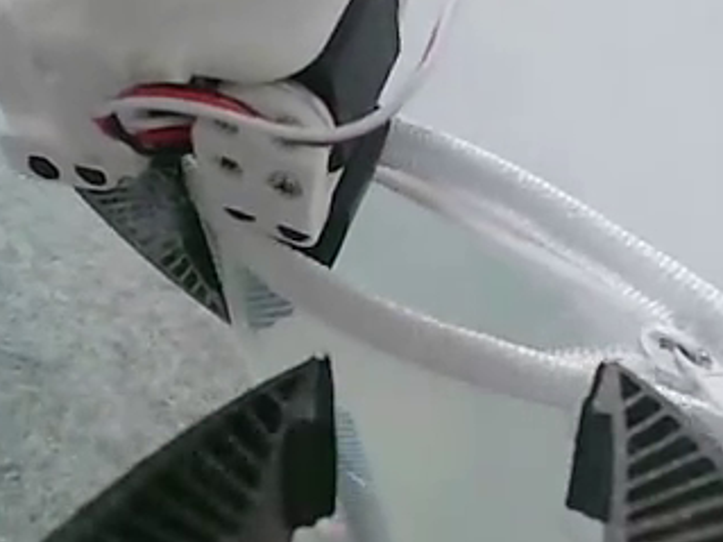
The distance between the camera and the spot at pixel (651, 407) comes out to 0.113 meters.
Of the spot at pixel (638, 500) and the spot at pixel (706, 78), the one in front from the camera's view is the spot at pixel (638, 500).
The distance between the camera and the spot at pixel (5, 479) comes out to 0.371 meters.
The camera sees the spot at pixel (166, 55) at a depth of 0.180 meters.
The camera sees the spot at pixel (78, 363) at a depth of 0.428 meters.
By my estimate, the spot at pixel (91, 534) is 0.094 meters from the camera.
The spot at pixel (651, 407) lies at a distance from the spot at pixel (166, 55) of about 0.108 meters.
